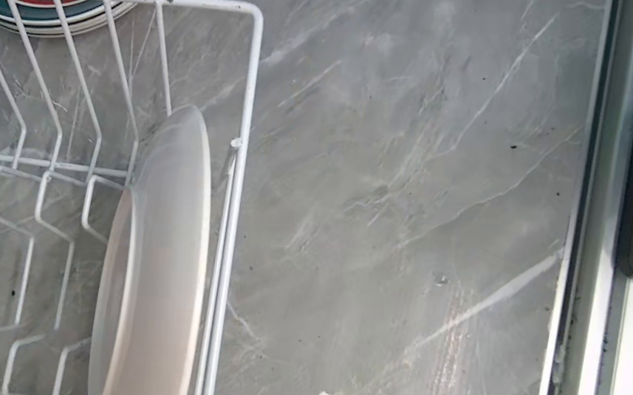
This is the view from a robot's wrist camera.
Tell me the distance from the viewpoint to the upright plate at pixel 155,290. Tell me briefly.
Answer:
Looks like 0.164 meters.
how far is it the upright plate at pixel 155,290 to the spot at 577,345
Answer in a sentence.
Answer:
I'd say 0.279 meters.
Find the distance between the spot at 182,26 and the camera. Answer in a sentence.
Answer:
That's 0.351 meters.
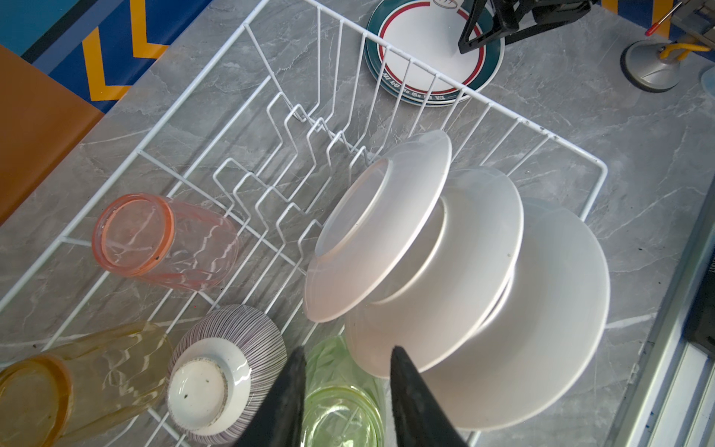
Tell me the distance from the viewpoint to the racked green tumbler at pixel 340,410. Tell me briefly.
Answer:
Looks like 0.166 meters.
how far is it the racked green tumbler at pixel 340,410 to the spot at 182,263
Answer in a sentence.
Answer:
I'd say 0.166 meters.
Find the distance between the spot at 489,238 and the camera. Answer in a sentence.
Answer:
That's 0.140 meters.
